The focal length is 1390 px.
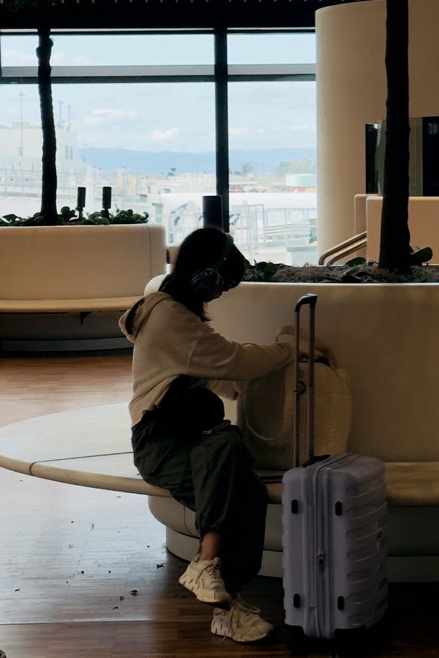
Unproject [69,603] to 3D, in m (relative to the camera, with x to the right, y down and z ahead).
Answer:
(-0.47, 0.86, 4.44)

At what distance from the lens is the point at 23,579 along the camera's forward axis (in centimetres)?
472

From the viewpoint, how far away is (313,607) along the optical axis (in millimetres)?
3886

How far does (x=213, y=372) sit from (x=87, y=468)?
27.3 inches

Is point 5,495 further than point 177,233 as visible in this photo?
No

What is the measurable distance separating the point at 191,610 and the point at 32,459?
0.77m

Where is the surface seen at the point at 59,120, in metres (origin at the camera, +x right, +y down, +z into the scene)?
(-1.99, -2.60, 17.30)

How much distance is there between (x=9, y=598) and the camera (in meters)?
4.50

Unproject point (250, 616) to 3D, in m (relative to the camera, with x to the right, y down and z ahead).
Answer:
(0.09, 0.82, 4.03)

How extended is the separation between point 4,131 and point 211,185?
2665 millimetres

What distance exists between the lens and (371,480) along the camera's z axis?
152 inches

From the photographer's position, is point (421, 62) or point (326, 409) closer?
point (326, 409)

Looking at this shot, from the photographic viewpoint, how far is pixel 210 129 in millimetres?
17026

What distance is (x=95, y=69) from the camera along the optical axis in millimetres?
17078

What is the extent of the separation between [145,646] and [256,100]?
13473 millimetres

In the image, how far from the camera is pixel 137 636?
408cm

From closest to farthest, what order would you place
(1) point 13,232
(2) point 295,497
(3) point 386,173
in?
1. (2) point 295,497
2. (3) point 386,173
3. (1) point 13,232

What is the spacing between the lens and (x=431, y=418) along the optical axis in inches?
174

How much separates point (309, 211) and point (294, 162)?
0.75m

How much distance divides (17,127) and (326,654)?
46.3 ft

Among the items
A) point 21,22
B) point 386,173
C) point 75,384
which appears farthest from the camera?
point 21,22

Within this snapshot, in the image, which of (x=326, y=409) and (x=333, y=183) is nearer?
(x=326, y=409)

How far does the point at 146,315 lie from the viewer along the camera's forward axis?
418 centimetres
